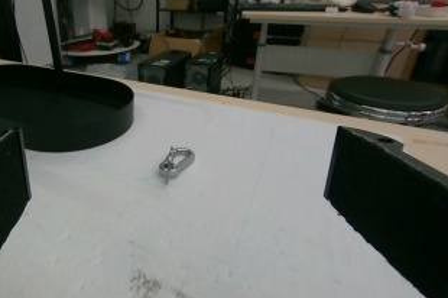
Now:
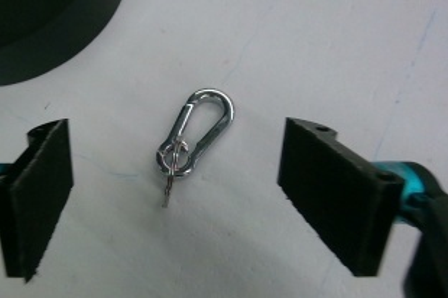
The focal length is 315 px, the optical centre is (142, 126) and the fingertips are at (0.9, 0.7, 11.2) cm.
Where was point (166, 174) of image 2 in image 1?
[165, 174]
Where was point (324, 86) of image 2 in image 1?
[233, 149]
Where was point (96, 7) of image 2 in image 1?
[118, 122]
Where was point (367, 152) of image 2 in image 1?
[257, 167]
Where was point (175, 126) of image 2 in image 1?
[167, 158]
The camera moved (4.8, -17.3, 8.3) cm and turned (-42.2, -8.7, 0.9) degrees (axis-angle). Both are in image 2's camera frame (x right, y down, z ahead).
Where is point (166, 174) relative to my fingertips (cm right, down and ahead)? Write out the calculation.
Same point in image 1: (165, 174)
Lens distortion: small
Without the rotation = (165, 174) rotated by (42.2, 8.7, -0.9) degrees = (224, -87)
Shift in y = -87 - 174 = -261 px
Pixels from centre = -87 - 126 = -213 px
Depth = (focal length * move down - pixels from centre * move ahead) / shift = (315 * (-17.3) - (-213) * 8.3) / (-261) = (-5449.5 - (-1767.9)) / (-261) = -3681.6 / (-261) = 14.1 cm
Right of the camera = (x - centre x) * depth / focal length = (166 - 142) * 14.1 / 315 = 1.1 cm
Down from the camera = (y - centre y) * depth / focal length = (174 - 126) * 14.1 / 315 = 2.1 cm
Offset = (right, down, depth) - fingertips = (1.1, 2.1, 14.1) - (0.9, 0.7, 11.2) = (0.2, 1.4, 2.9) cm
Would the fingertips close on that exact spot? no
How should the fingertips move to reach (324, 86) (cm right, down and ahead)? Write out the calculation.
Same point in image 1: (233, 149)
Lens distortion: small
Without the rotation = (233, 149) rotated by (42.2, 8.7, -0.9) degrees = (323, -132)
Shift in y = -132 - 86 = -218 px
Pixels from centre = -132 - 126 = -258 px
Depth = (focal length * move down - pixels from centre * move ahead) / shift = (315 * (-17.3) - (-258) * 8.3) / (-218) = (-5449.5 - (-2141.4)) / (-218) = -3308.1 / (-218) = 15.2 cm
Right of the camera = (x - centre x) * depth / focal length = (324 - 142) * 15.2 / 315 = 8.8 cm
Down from the camera = (y - centre y) * depth / focal length = (86 - 126) * 15.2 / 315 = -1.9 cm
Offset = (right, down, depth) - fingertips = (8.8, -1.9, 15.2) - (0.9, 0.7, 11.2) = (7.9, -2.6, 4.0) cm
Would the fingertips close on that exact spot? no
